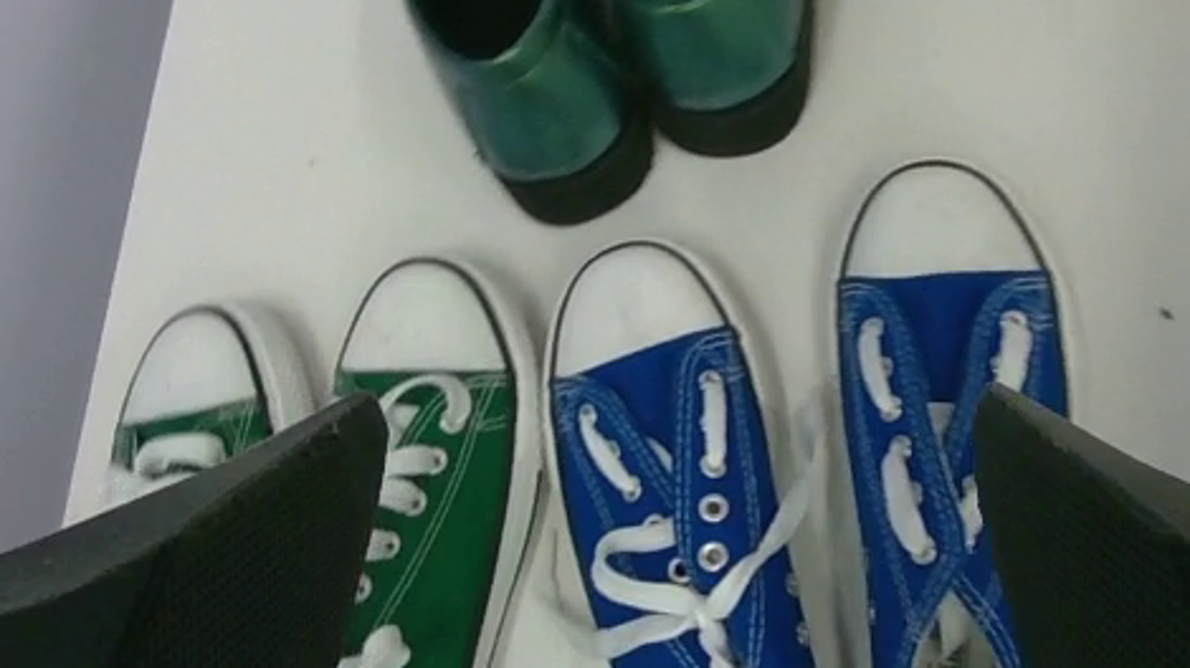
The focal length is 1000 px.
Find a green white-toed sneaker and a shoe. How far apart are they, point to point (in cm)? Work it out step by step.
Green white-toed sneaker: pixel (221, 380), depth ≈ 41.4 cm
Shoe: pixel (654, 433), depth ≈ 36.0 cm
Difference across the image ≈ 18.4 cm
Depth difference = 41.4 - 36.0 = 5.4 cm
Distance = sqrt(difference across the image^2 + depth difference^2) = sqrt(18.4^2 + 5.4^2) = 19.2 cm
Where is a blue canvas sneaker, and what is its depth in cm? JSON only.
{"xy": [948, 299], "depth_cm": 35.0}
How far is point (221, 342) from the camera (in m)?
0.42
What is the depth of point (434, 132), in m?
0.48
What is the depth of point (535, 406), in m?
0.40
